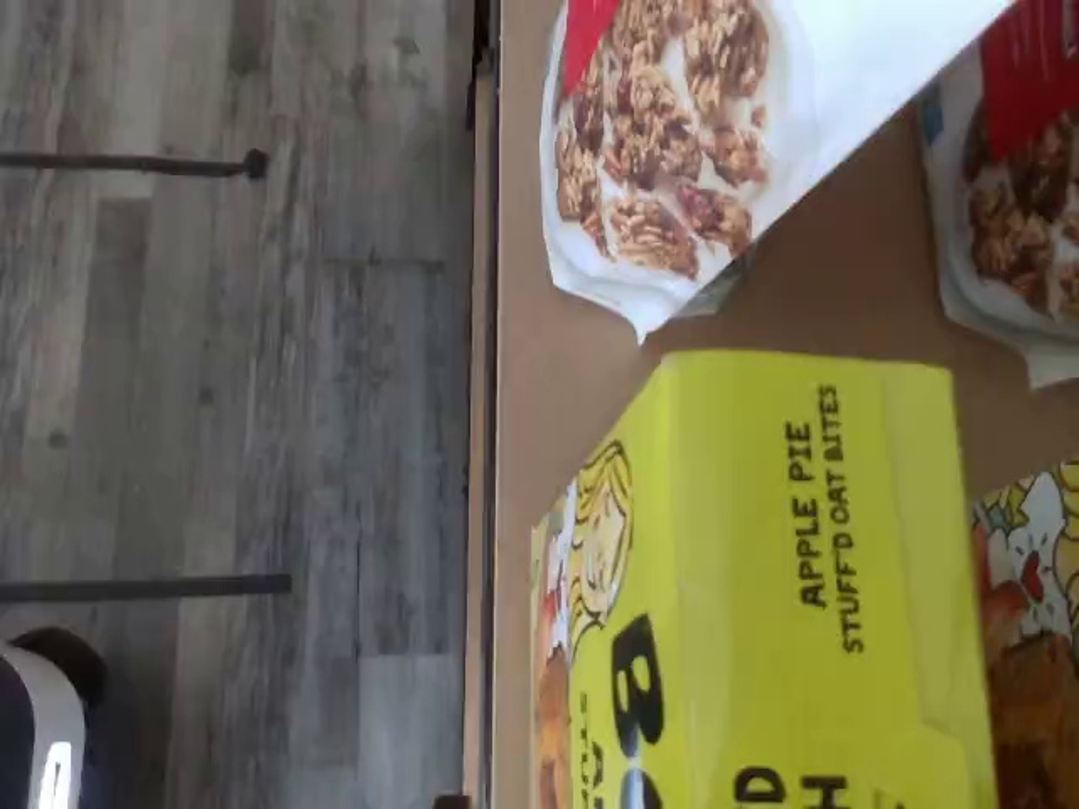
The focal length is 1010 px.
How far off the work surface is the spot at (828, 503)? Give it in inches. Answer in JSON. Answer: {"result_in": 6.1}
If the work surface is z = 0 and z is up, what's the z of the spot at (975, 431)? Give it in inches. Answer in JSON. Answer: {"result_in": 0.0}
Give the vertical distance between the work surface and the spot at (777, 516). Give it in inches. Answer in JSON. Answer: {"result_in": 6.0}
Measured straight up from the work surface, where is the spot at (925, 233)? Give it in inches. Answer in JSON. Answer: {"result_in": 0.0}
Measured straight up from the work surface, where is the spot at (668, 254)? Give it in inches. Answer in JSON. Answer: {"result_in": 2.0}
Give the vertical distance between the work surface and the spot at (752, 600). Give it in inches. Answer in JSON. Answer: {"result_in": 6.0}
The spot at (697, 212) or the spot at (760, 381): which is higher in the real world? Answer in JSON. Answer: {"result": "spot at (760, 381)"}
